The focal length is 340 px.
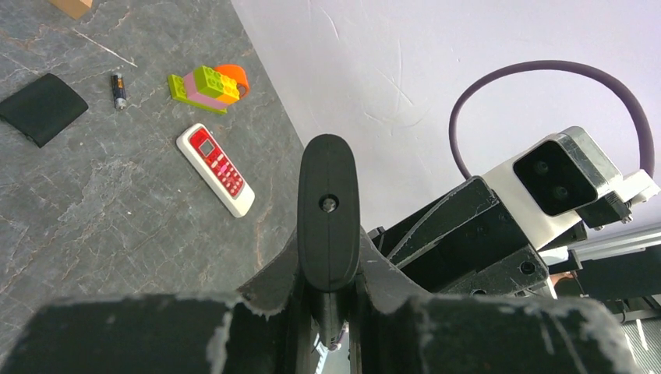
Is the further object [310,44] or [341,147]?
[310,44]

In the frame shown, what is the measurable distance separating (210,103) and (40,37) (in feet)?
0.633

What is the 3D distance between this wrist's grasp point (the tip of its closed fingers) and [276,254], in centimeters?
40.0

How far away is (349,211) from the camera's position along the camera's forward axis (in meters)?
0.080

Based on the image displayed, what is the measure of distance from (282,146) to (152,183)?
0.327 metres

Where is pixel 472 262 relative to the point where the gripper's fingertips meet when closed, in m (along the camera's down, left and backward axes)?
(0.027, -0.086, -0.057)

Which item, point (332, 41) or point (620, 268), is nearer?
point (332, 41)

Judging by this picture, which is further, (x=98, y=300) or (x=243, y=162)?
(x=243, y=162)

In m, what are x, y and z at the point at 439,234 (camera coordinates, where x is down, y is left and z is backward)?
(0.027, -0.061, -0.200)

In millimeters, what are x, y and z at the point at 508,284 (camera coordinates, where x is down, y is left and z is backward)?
(56, -100, -193)

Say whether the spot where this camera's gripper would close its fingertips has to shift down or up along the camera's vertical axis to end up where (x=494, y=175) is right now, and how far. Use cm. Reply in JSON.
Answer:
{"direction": "up", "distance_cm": 2.7}

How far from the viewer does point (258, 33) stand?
2.354ft

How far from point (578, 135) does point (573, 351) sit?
0.662ft

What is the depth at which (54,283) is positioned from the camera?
10.04 inches

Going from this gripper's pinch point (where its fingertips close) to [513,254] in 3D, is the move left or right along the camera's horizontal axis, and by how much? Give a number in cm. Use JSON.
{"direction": "right", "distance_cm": 10.6}

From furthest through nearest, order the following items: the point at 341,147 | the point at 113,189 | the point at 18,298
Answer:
the point at 113,189
the point at 18,298
the point at 341,147

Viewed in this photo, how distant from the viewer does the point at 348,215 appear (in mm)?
79

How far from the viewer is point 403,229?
229mm

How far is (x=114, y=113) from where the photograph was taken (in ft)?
1.153

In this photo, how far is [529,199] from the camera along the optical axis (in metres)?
0.216

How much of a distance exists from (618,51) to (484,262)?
648 mm

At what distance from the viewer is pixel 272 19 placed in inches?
27.67

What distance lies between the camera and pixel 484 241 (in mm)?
205

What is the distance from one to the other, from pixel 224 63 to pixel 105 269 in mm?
405

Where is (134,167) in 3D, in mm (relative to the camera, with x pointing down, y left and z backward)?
(-21, 212, -351)

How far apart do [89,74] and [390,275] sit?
0.391 m

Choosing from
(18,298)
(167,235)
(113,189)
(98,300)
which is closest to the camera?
(98,300)
